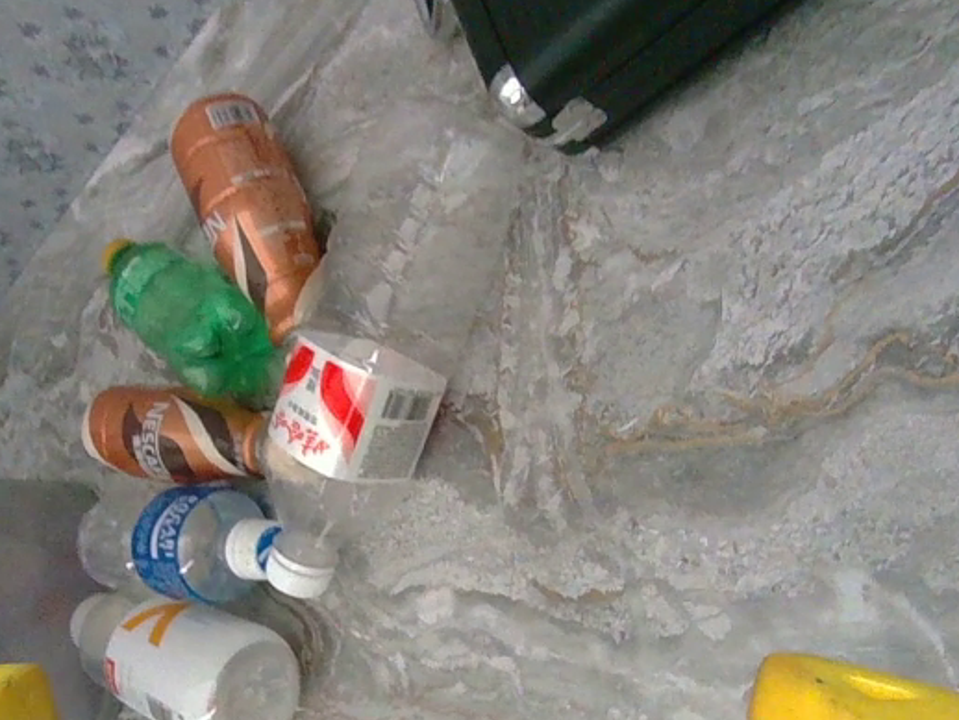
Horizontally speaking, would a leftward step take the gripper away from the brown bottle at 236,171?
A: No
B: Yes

A: No

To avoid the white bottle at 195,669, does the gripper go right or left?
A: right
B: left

A: right

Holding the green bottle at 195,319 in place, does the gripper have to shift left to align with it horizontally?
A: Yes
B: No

A: Yes

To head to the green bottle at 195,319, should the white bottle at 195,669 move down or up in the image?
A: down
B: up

B: up

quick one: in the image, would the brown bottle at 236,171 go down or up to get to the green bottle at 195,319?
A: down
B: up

A: down

